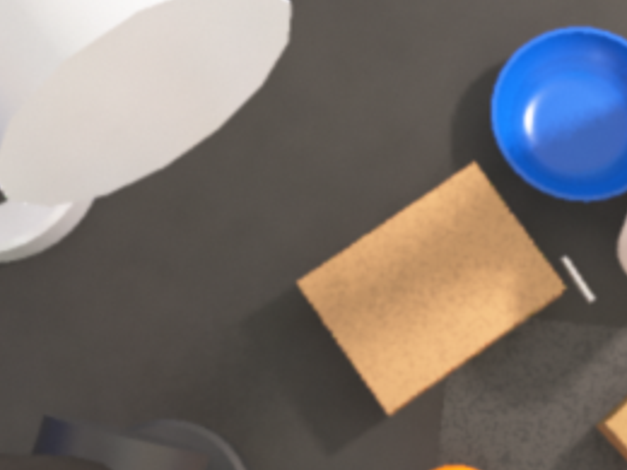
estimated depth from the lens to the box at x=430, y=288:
65.5 cm.
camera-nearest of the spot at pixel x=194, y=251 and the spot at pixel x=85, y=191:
The spot at pixel x=85, y=191.
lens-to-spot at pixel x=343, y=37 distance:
73.8 cm.
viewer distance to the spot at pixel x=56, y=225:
70.3 cm.
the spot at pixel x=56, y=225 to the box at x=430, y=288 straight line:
24.5 cm.
